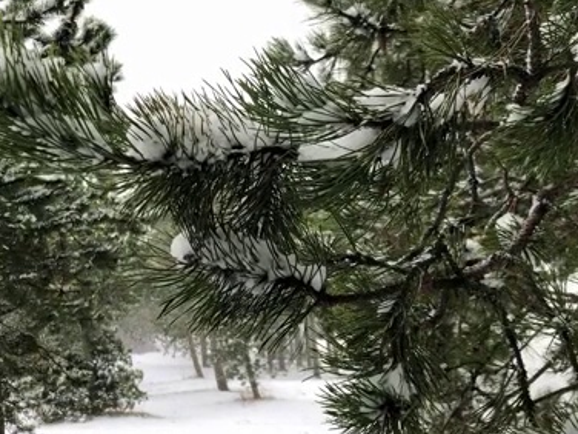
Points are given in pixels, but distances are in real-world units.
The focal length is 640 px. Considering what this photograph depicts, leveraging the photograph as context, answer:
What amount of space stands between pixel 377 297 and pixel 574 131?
0.46 m

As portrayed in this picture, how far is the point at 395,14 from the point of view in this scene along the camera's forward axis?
10.4ft

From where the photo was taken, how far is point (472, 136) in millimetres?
1910

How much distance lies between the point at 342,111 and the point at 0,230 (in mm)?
4304

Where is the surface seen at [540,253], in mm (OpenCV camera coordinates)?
(701, 102, 1862)

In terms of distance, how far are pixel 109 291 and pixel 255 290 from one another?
6.44m

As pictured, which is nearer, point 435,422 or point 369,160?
point 369,160

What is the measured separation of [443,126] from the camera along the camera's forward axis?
106 centimetres

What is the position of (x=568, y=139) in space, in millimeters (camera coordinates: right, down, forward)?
(504, -141, 1213)

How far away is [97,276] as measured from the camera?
565 centimetres

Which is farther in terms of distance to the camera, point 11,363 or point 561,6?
point 11,363

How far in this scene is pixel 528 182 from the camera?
5.67ft

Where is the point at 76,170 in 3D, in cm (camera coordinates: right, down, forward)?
(-27, -6, 81)

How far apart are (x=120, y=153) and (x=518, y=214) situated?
6.56 feet

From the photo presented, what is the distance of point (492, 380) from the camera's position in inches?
90.0

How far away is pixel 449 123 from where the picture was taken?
3.48 feet

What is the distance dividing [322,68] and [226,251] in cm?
254

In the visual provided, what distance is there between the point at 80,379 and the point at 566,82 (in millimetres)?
5664

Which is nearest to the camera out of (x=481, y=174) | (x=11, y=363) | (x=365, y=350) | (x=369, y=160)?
(x=369, y=160)

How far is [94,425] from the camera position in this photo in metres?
16.0

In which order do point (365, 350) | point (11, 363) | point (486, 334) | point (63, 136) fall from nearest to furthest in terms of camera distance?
point (63, 136) → point (365, 350) → point (486, 334) → point (11, 363)

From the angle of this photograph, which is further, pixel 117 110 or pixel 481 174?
pixel 481 174

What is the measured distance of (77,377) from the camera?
19.5ft
